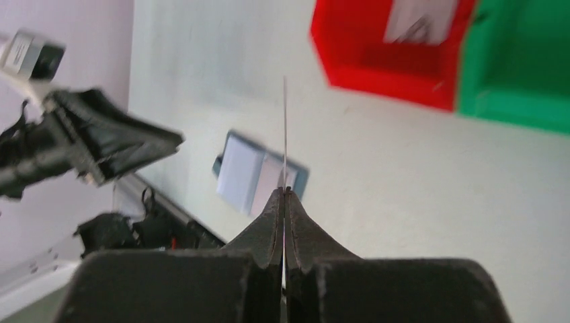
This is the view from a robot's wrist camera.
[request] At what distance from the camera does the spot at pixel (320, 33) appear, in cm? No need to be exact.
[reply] 24 cm
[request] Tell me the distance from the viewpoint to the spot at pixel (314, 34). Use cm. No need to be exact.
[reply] 24 cm
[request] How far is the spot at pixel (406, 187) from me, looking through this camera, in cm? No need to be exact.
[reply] 28 cm
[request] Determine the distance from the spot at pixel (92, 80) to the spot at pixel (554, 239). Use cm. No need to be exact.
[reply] 83 cm
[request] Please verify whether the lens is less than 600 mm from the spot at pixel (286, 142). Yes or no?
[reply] Yes
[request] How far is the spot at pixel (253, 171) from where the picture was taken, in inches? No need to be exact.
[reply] 16 in
